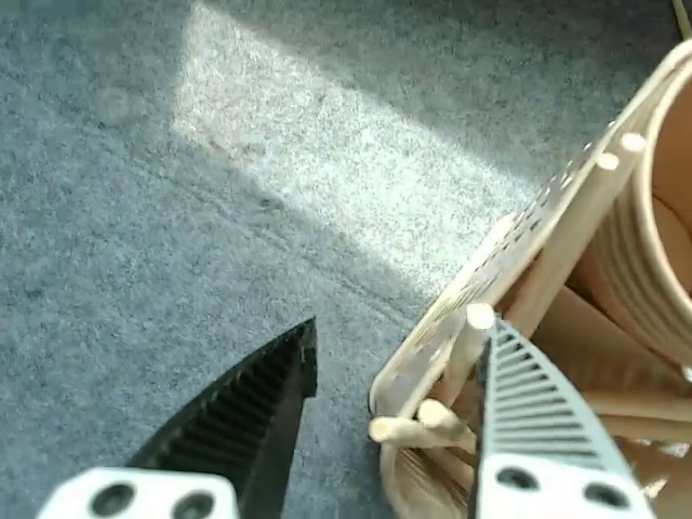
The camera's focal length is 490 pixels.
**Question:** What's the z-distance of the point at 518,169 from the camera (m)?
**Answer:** 0.286

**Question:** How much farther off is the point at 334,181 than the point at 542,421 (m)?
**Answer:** 0.196

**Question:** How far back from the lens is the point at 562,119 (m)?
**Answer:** 0.291

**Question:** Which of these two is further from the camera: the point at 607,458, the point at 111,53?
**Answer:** point at 111,53

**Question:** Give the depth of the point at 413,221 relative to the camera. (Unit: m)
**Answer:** 0.281

